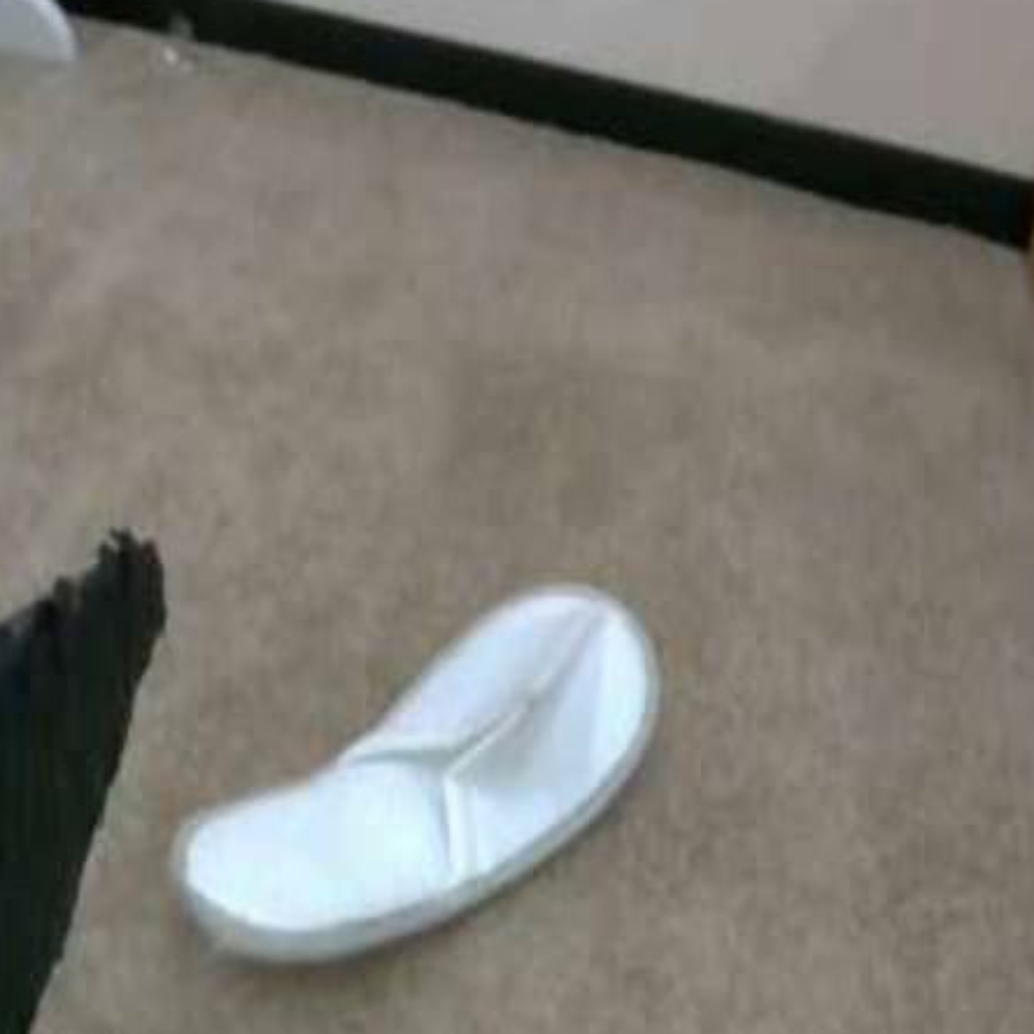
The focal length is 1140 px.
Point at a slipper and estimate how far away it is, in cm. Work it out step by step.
Pixel: (429, 781)
Opposite edges: (219, 947), (650, 644)
Apparent size = √((650 - 219)² + (947 - 644)²) = 527 px
Real size ≈ 25.1 cm
Distance from the camera = focal length × real size / apparent size = 1140 × 25.1 / 527 = 54.3 cm
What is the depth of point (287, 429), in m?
0.756
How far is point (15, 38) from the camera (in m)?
1.150
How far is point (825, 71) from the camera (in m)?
1.111
